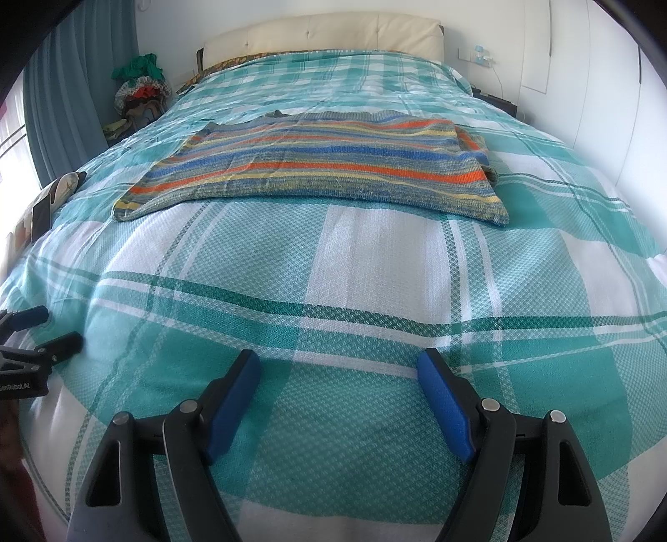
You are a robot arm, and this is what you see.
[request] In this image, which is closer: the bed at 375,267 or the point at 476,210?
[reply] The bed at 375,267
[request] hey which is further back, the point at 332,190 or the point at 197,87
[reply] The point at 197,87
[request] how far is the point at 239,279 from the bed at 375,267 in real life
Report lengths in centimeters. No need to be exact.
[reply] 7 centimetres
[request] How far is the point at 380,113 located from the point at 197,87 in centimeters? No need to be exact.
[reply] 162 centimetres
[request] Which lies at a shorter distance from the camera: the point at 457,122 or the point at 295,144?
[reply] The point at 295,144
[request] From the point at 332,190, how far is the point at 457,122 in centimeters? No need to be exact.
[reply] 30 centimetres
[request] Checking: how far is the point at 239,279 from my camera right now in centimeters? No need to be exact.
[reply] 12 centimetres
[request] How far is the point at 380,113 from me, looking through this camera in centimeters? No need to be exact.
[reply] 30 centimetres
